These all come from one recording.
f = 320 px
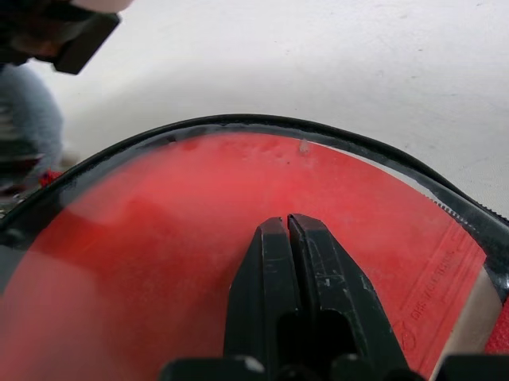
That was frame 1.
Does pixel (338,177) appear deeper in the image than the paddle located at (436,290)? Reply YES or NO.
YES

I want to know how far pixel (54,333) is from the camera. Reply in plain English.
It's roughly 4.0 inches from the lens.

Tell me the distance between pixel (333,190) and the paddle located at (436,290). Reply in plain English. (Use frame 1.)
That's roughly 2.0 inches.

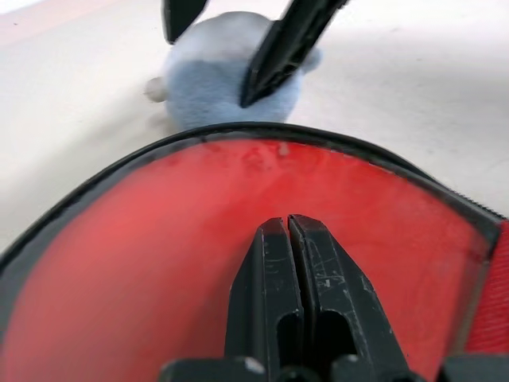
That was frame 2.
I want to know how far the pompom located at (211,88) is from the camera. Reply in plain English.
That's 6.5 inches.

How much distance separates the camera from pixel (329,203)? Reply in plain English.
Approximately 5.1 inches.

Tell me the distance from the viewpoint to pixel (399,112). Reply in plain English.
Roughly 8.5 inches from the viewpoint.

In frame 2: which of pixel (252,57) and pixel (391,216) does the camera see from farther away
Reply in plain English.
pixel (252,57)

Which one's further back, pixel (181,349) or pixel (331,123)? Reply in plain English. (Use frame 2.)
Pixel (331,123), by depth.

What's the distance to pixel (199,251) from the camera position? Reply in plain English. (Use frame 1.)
Approximately 4.5 inches.

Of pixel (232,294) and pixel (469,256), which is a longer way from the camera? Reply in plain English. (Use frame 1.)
Pixel (469,256), I'd say.

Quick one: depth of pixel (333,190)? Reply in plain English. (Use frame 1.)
About 5.0 inches.

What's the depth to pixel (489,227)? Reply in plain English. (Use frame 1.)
The depth is 4.3 inches.

